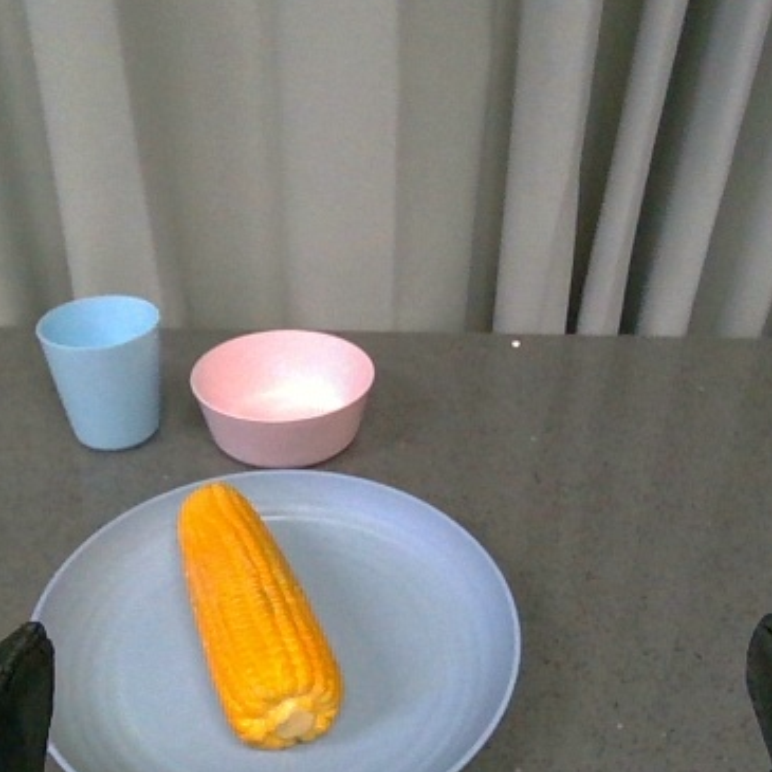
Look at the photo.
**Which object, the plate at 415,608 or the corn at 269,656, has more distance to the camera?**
The plate

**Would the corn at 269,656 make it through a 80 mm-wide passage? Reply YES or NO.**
YES

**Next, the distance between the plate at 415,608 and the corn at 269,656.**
10.5 cm

